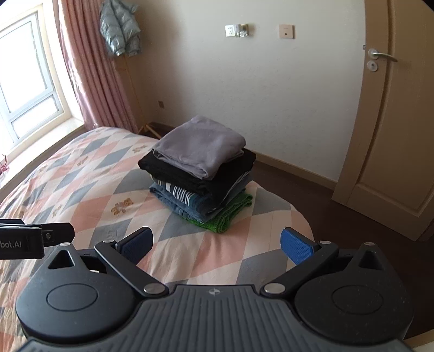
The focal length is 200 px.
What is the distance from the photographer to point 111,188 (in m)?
0.68

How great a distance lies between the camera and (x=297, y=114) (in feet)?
4.06

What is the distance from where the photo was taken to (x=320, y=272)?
6.8 cm

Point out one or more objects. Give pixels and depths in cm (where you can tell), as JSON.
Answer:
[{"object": "puffy jacket", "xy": [119, 27], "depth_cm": 118.3}, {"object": "door", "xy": [393, 122]}, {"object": "curtain", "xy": [90, 68], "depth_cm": 137.8}]

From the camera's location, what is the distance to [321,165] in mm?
1334

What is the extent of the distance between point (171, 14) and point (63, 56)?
1066 millimetres

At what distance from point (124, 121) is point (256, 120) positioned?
1375mm

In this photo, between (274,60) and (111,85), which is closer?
(274,60)

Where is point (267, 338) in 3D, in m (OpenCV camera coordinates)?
(0.013, 0.037, 0.037)

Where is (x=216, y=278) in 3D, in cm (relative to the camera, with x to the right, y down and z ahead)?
(0.3, 21.8, 43.6)

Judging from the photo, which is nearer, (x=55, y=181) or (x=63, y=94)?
(x=55, y=181)

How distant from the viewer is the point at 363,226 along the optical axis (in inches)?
42.10

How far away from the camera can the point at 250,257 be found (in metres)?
0.46

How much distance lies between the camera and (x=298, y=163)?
1.46 metres

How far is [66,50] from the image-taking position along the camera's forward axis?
1.17 m

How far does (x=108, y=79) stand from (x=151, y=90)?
1.693ft

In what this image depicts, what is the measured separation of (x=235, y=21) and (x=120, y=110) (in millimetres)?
1413

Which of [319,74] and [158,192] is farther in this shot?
[319,74]
